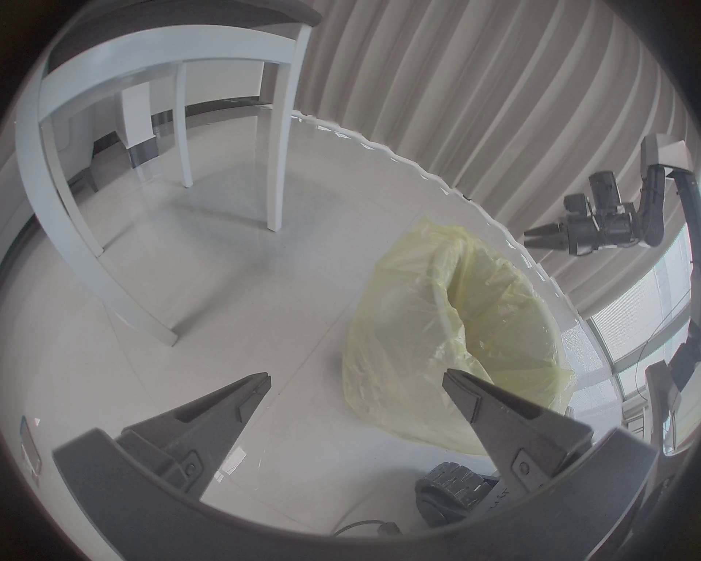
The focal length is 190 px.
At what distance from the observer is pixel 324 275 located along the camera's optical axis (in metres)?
0.42

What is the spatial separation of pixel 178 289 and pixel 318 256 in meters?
0.31

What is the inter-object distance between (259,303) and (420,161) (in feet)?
4.29

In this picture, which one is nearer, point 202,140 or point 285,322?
point 285,322

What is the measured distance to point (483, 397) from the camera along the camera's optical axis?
0.189ft

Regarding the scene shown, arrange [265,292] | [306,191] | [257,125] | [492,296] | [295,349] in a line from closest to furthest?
[492,296]
[295,349]
[265,292]
[306,191]
[257,125]

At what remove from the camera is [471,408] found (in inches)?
2.45

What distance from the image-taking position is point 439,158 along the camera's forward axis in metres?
0.99

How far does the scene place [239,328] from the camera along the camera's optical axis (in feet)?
0.98

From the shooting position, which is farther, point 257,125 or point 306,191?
point 257,125

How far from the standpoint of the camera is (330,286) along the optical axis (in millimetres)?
406

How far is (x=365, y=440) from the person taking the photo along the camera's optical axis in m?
0.25

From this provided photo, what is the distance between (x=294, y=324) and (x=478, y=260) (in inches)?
12.37

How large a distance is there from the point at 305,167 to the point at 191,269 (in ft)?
1.93

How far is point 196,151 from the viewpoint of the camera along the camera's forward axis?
577 millimetres

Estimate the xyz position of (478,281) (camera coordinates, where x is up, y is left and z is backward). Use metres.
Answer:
(0.001, -0.180, -0.234)

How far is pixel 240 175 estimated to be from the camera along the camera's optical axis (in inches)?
21.46

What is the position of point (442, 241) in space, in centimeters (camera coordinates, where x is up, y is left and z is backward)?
(4.3, -10.0, -19.0)

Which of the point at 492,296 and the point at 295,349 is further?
the point at 295,349

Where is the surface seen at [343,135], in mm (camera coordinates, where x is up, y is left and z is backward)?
(1055, 46, -1152)

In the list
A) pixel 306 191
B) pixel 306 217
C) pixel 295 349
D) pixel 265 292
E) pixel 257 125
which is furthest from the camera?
pixel 257 125

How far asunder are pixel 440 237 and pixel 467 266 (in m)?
0.06

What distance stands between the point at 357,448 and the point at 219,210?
0.62 metres
